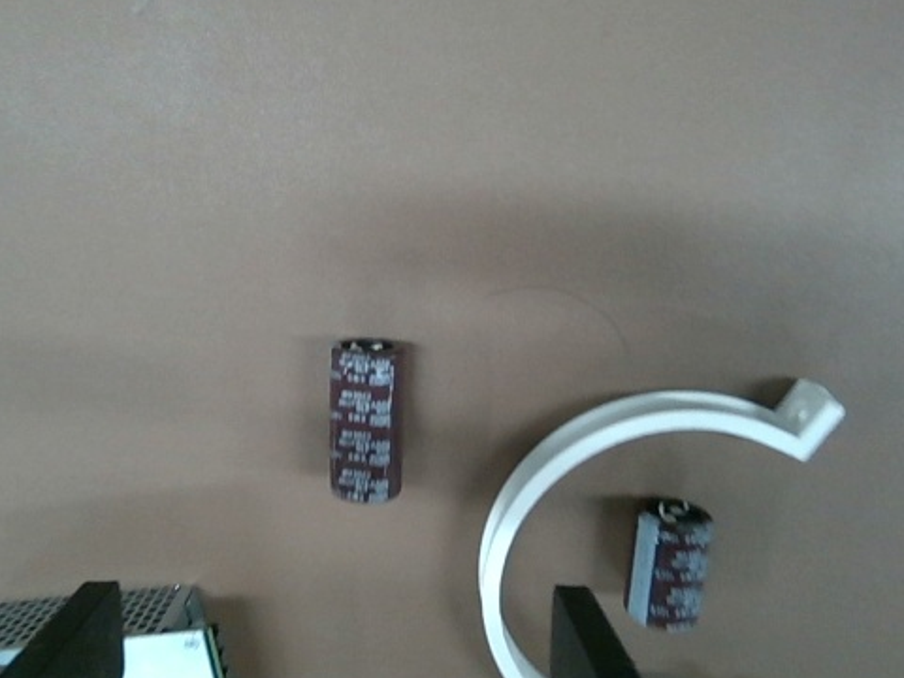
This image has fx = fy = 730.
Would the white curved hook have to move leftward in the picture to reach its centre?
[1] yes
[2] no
1

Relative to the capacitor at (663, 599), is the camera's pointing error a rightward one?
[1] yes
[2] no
2

